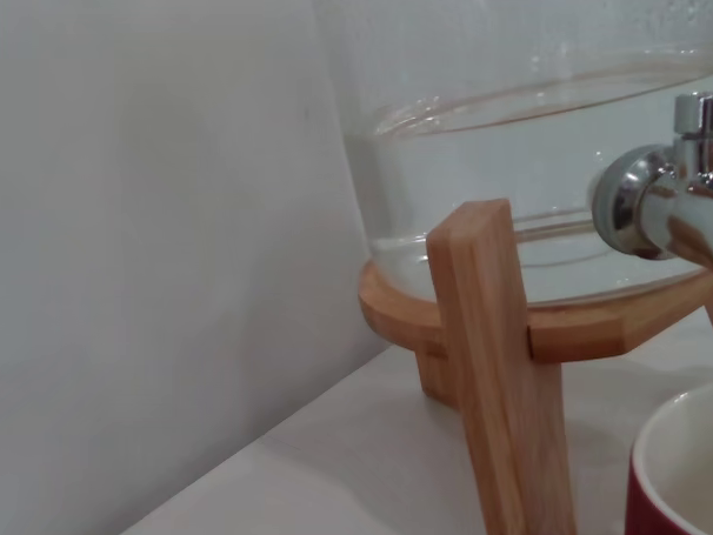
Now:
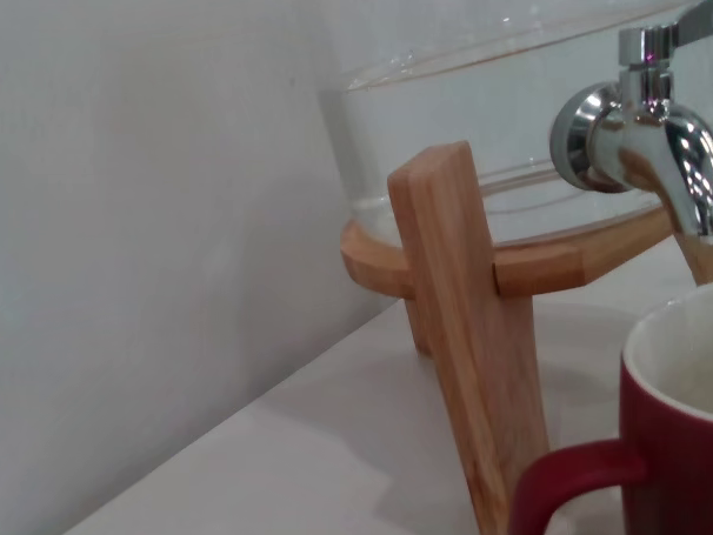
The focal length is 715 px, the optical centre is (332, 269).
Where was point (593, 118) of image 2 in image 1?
[641, 182]
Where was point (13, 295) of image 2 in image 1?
[14, 329]
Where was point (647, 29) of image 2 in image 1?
[706, 98]
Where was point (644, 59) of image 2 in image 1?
[701, 128]
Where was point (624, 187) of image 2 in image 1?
[667, 255]
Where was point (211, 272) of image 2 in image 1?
[217, 306]
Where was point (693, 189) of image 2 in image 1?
out of view
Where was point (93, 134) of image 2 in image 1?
[105, 164]
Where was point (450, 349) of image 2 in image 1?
[483, 419]
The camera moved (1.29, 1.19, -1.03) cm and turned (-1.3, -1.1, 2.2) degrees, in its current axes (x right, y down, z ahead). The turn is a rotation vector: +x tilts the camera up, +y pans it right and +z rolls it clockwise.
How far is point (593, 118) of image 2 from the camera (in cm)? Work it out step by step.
In image 1: (641, 182)
Lens distortion: small
With the camera's turn undone = (641, 182) rotated by (1.3, 1.1, -2.2) degrees = (655, 152)
Shift in x = 655 - 593 = 62 px
Pixels from centre = 655 - 332 = 323 px
Depth = (focal length · move right - pixels from centre · move ahead) / shift = (715 · 1.29 - 323 · (-1.03)) / 62 = (922.35 - (-332.69)) / 62 = 1255.04 / 62 = 20.2 cm
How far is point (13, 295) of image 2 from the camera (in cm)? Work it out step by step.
In image 1: (14, 329)
Lens distortion: small
With the camera's turn undone = (14, 329) rotated by (1.3, 1.1, -2.2) degrees = (33, 324)
Shift in y = 324 - 295 = 29 px
Pixels from centre = 324 - 269 = 55 px
Depth = (focal length · move down - pixels from centre · move ahead) / shift = (715 · 1.19 - 55 · (-1.03)) / 29 = (850.85 - (-56.65)) / 29 = 907.5 / 29 = 31.3 cm
